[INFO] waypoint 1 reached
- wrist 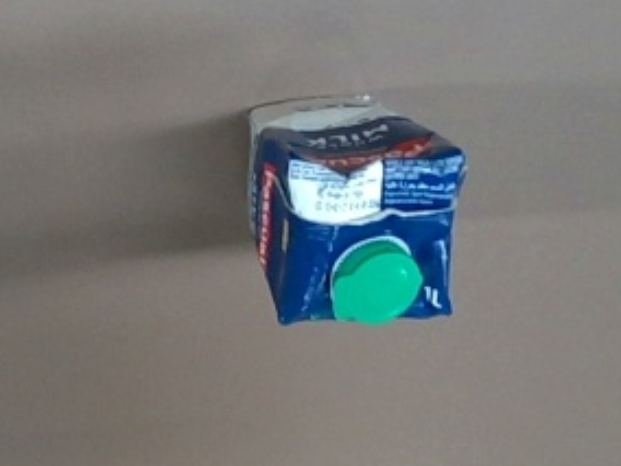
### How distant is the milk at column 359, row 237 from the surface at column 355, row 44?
Straight line: 207 millimeters.

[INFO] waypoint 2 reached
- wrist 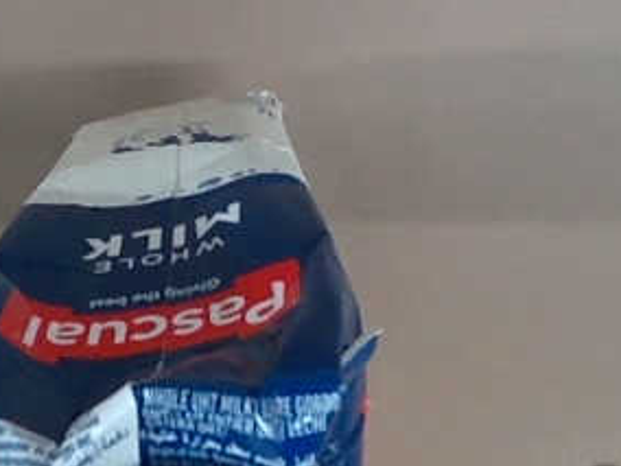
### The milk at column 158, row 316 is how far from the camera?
Maybe 152 millimeters.

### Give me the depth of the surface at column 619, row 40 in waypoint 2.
It's 391 millimeters away.

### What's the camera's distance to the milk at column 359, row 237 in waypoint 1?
About 313 millimeters from the camera.

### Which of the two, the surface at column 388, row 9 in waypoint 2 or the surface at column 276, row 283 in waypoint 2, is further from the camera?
It's the surface at column 388, row 9 in waypoint 2.

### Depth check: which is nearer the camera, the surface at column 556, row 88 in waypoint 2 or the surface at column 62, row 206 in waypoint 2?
Pretty sure it's the surface at column 62, row 206 in waypoint 2.

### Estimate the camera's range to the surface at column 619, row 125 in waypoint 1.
About 517 millimeters from the camera.

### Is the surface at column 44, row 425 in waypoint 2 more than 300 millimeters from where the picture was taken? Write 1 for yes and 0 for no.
0

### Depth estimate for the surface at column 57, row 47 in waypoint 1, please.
472 millimeters or so.

